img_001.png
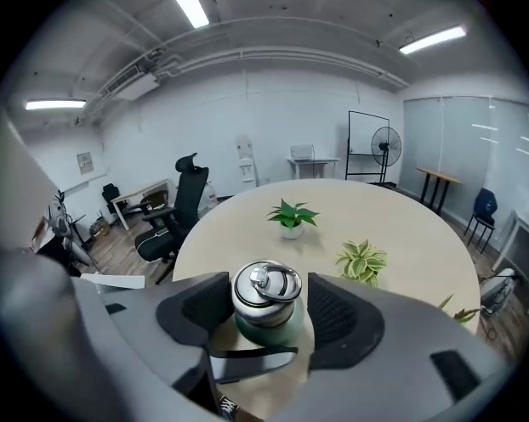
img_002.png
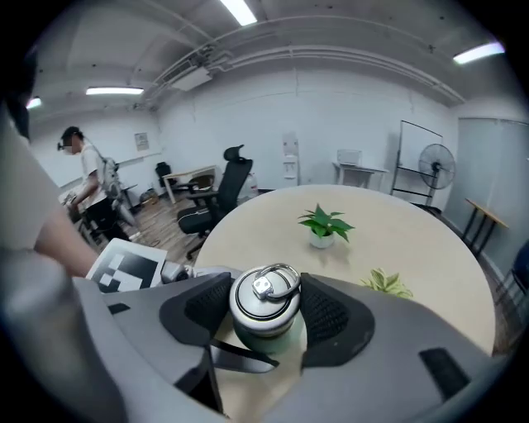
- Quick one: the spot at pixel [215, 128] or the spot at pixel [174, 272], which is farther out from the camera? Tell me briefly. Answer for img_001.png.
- The spot at pixel [215, 128] is the farther one.
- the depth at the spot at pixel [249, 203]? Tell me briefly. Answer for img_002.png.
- I'd estimate 0.57m.
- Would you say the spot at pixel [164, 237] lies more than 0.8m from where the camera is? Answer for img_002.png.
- Yes
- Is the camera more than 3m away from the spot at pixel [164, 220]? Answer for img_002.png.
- No
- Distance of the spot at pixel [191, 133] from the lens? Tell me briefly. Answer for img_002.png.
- Estimated at 2.69m.
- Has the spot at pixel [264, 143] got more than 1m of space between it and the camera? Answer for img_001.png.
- Yes
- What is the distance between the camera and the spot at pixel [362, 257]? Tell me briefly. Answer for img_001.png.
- The camera is 0.16m from the spot at pixel [362, 257].
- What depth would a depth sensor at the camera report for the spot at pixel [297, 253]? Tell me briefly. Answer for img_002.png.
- 0.28m, roughly.
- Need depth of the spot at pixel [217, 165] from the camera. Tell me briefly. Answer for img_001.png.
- It's roughly 2.47m from the lens.
